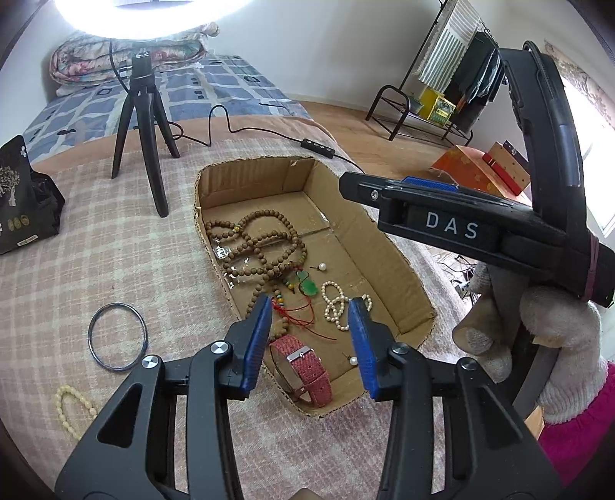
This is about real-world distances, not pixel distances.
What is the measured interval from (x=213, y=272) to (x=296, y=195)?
0.166 meters

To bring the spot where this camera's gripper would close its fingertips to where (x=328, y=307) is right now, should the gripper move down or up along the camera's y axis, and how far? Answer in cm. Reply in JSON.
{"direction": "down", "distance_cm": 3.3}

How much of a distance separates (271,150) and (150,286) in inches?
12.26

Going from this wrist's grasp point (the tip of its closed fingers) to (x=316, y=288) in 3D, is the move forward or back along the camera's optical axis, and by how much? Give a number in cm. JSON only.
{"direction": "forward", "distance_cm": 12.4}

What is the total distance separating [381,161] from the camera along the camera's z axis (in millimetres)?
1308

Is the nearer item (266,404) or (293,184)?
(266,404)

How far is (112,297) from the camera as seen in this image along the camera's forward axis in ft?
0.576

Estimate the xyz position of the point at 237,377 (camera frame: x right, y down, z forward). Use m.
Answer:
(-0.024, 0.045, 0.067)

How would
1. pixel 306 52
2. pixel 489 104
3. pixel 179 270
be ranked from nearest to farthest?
1. pixel 179 270
2. pixel 306 52
3. pixel 489 104

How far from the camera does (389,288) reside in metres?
0.258

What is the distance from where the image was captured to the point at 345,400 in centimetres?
14.3

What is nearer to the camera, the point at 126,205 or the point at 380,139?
the point at 126,205

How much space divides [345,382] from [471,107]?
8.425 ft

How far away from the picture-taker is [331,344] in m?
0.219

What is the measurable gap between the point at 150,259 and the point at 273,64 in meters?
1.617

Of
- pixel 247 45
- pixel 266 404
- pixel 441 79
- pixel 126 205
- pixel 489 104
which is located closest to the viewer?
pixel 266 404

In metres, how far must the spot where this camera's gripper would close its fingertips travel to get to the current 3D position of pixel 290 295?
0.116

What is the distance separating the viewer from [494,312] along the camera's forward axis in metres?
0.102

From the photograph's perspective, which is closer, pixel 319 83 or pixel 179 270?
pixel 179 270

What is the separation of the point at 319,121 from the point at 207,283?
1.473m

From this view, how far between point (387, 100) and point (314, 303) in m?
1.885

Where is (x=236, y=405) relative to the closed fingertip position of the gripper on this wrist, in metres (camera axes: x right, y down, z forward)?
(-0.062, 0.106, 0.032)

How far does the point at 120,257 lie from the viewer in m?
0.203

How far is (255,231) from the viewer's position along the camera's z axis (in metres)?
0.274

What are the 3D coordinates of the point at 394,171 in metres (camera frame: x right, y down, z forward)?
(0.502, -0.413, 1.277)

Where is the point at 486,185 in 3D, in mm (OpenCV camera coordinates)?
(1113, -355, 1141)

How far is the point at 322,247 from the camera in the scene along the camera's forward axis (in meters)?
0.295
